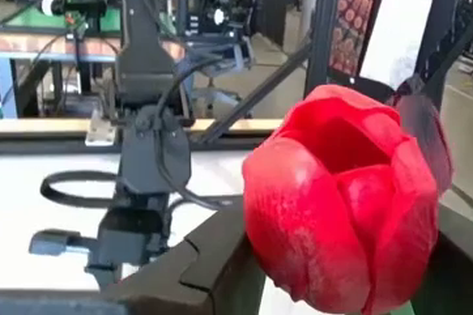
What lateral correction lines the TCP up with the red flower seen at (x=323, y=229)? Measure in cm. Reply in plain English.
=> Roughly 0.5 centimeters to the left.
